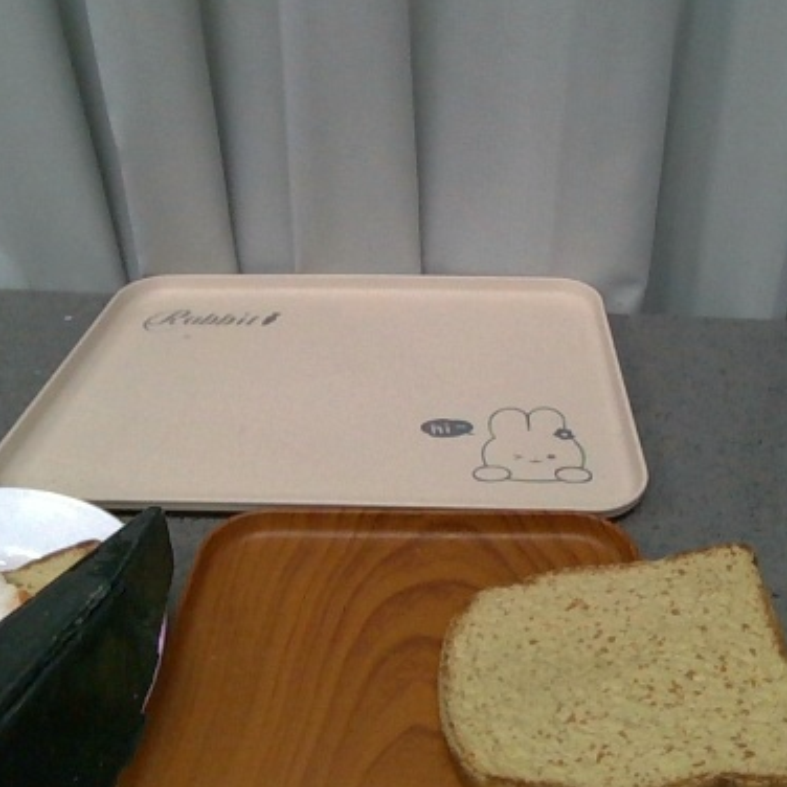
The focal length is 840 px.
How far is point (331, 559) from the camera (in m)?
0.426
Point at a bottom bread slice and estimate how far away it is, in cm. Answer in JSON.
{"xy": [618, 695], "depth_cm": 32.6}
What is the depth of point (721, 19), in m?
0.549
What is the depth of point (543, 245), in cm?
63.5
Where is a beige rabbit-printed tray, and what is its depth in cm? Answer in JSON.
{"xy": [216, 392], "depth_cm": 55.4}
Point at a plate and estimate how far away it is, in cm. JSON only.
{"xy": [291, 716], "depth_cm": 35.0}
